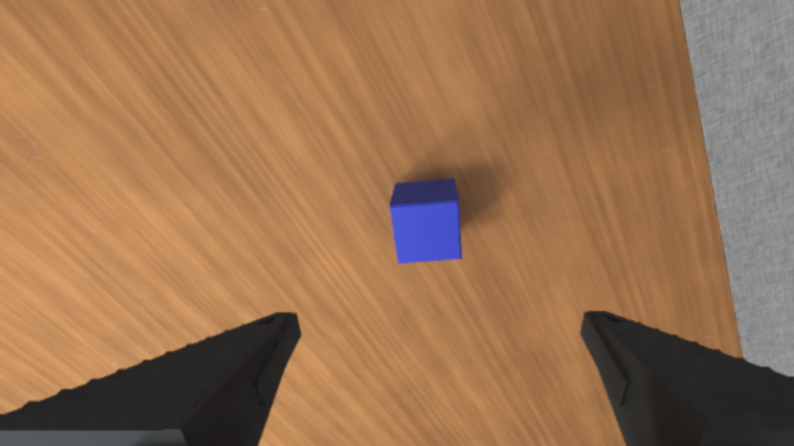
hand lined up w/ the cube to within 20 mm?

yes

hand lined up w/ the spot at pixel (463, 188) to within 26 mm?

yes

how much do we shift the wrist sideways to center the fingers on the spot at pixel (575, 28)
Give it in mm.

right 70

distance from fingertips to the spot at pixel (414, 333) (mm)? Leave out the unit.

172

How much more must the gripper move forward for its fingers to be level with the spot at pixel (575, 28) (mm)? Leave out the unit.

123

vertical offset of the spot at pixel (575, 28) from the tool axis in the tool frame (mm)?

up 85

